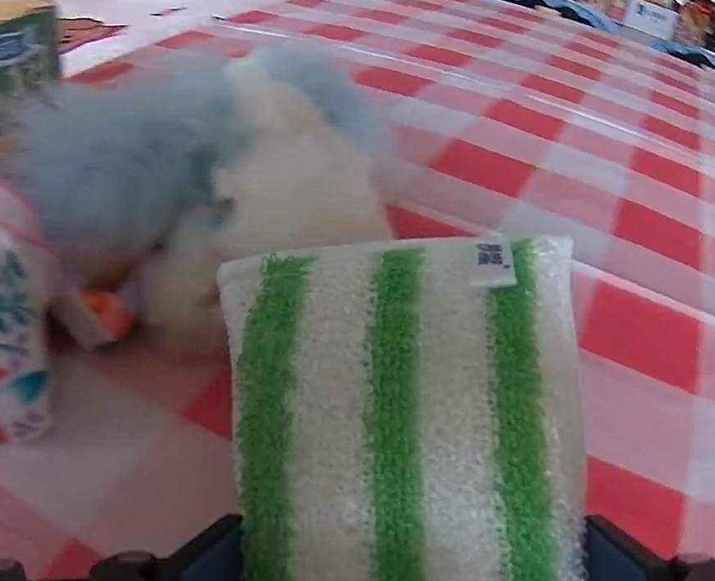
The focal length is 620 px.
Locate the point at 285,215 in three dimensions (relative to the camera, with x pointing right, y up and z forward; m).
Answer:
(-0.021, 0.022, 0.182)

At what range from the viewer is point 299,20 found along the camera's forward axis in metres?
0.551

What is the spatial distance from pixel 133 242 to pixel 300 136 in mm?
61

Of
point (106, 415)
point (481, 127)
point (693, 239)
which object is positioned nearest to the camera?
point (106, 415)

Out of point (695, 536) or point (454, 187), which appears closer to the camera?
point (695, 536)

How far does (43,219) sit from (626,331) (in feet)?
0.675

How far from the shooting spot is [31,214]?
0.156m

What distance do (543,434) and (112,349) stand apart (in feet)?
0.458

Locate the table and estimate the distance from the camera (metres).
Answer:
(669, 215), 0.312 metres

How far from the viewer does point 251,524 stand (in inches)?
4.54

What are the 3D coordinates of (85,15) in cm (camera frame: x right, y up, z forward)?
(-45.4, 46.8, 88.8)

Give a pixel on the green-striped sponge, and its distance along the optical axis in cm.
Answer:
[405,430], 12.4 cm

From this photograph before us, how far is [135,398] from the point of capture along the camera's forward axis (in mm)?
178

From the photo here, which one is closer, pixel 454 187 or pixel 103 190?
pixel 103 190

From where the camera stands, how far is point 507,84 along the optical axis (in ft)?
1.475

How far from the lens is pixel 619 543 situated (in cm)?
9.7

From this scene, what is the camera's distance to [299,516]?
0.382 feet

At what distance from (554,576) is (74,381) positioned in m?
0.150

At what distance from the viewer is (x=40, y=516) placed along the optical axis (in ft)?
0.466
